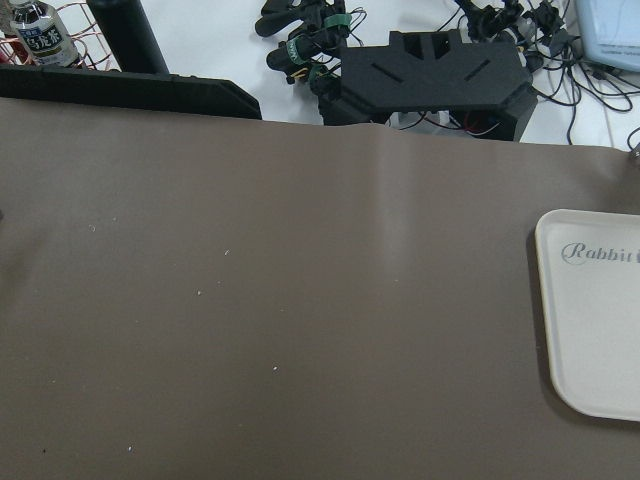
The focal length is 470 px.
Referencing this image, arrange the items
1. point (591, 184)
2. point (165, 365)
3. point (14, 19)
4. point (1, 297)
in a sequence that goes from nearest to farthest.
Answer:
point (165, 365), point (1, 297), point (591, 184), point (14, 19)

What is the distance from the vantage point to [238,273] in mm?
509

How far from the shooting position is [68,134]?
62.0cm

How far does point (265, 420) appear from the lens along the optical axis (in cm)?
43.4

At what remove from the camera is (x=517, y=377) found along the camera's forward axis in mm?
443

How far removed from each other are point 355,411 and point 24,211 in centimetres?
45.5

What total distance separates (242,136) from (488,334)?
0.38 m

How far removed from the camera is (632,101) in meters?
0.76

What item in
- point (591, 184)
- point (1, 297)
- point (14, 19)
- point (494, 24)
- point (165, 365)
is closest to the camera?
point (165, 365)

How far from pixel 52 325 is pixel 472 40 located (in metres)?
0.76

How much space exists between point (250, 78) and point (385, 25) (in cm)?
26.9

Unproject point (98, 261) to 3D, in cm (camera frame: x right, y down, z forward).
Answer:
(-25.0, 2.1, 52.3)

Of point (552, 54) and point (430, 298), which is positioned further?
point (552, 54)

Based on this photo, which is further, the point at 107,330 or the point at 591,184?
the point at 591,184

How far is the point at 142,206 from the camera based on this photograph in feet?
1.83

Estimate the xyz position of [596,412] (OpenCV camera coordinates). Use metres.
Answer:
(0.250, 0.154, 0.419)

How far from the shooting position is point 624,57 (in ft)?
2.51

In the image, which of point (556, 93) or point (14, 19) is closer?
point (14, 19)

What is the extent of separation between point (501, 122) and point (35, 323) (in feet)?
2.05

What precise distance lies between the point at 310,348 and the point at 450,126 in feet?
1.47

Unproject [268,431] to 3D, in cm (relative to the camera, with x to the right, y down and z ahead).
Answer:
(-4.8, 17.4, 42.9)

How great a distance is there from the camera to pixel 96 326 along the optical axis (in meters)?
0.48

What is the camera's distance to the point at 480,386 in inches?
17.35
